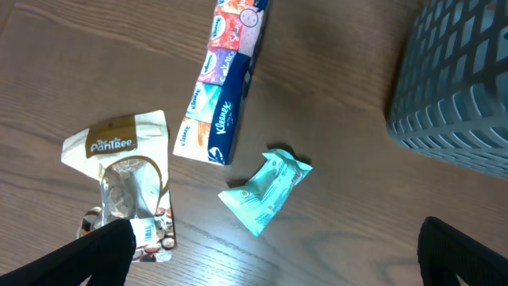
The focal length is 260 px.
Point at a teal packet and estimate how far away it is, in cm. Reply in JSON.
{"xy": [255, 201], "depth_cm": 34.9}
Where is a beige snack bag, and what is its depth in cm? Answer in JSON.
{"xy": [117, 151], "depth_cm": 36.3}
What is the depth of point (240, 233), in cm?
38.9
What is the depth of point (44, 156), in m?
0.408
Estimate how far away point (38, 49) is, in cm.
42.8
